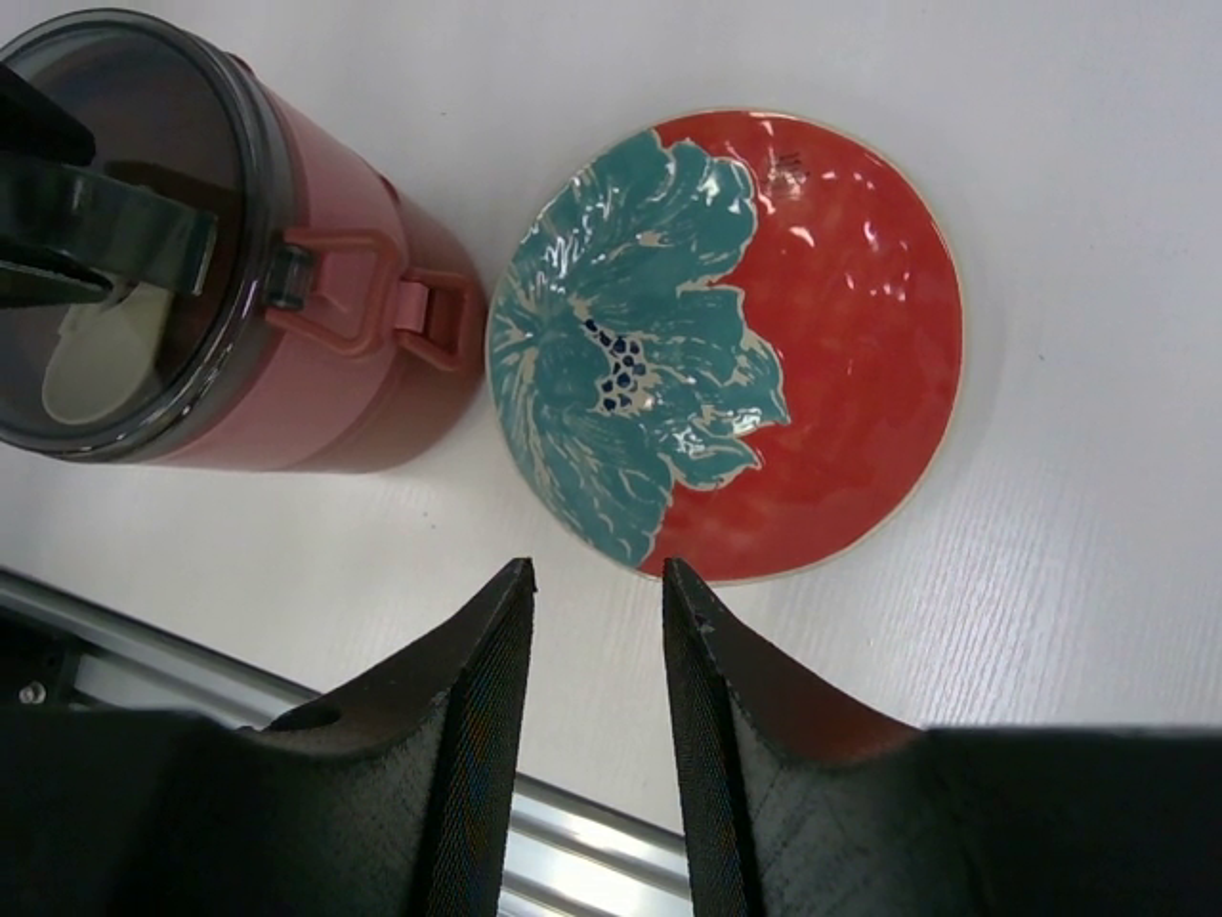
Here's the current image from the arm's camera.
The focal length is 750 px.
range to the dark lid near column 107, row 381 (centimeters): 23
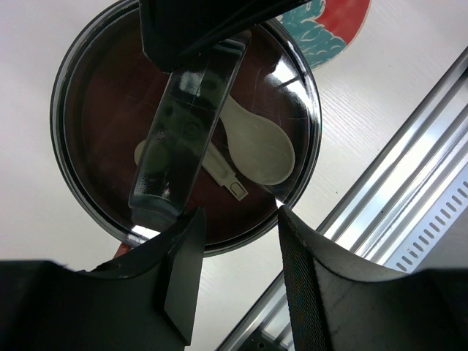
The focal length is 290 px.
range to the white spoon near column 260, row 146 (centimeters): 16
